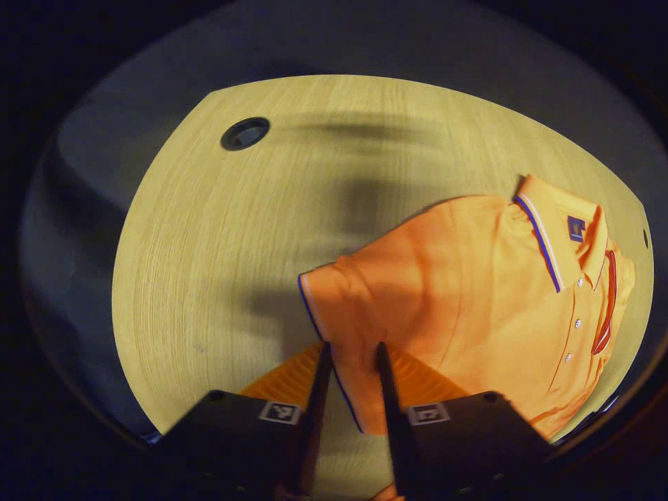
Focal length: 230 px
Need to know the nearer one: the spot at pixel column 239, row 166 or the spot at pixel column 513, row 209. the spot at pixel column 513, row 209
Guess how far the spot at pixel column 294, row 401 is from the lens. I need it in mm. 72mm
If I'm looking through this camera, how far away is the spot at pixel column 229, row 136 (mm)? 196mm
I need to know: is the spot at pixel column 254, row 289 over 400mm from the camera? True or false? false
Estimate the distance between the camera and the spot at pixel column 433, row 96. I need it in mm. 183mm
